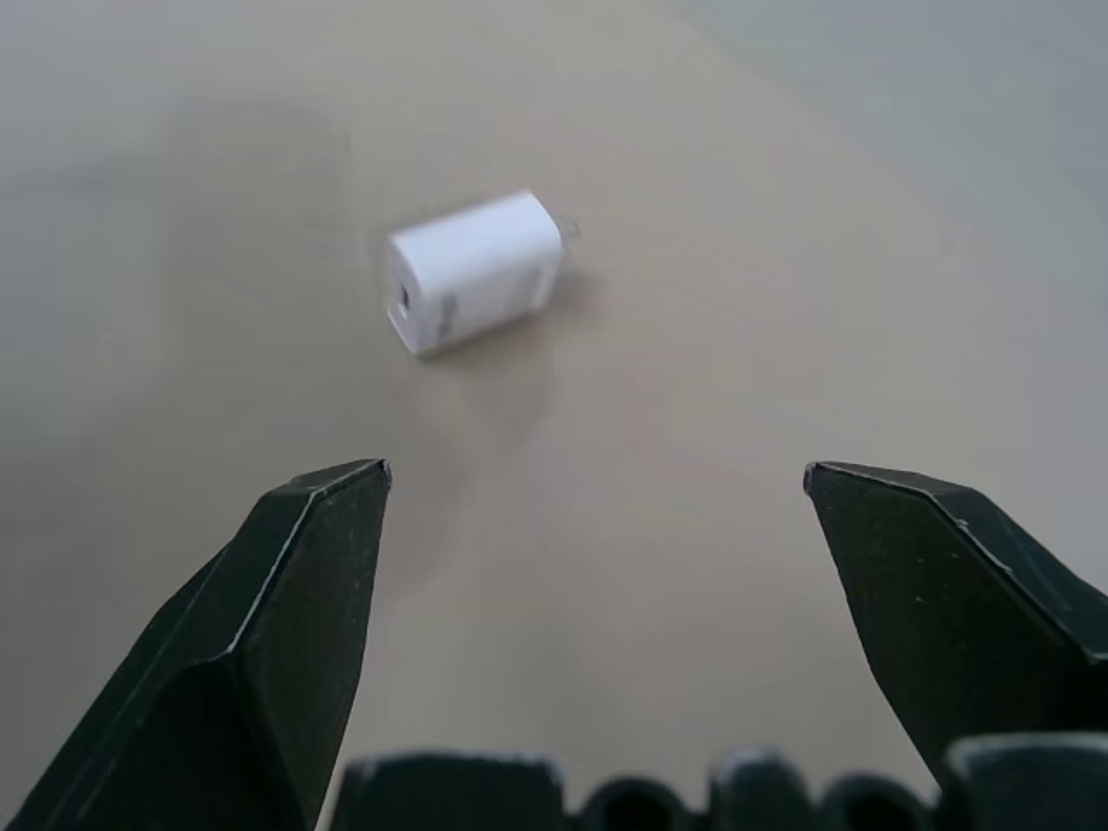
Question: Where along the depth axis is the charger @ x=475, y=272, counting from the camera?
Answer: 0.196 m

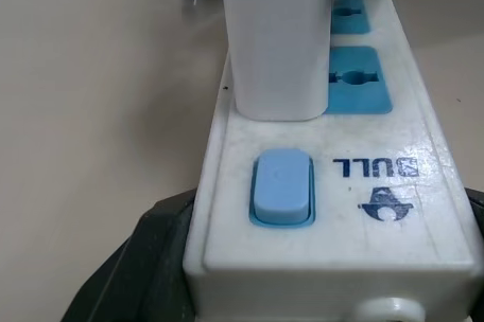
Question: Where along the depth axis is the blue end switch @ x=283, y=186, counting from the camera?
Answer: 0.084 m

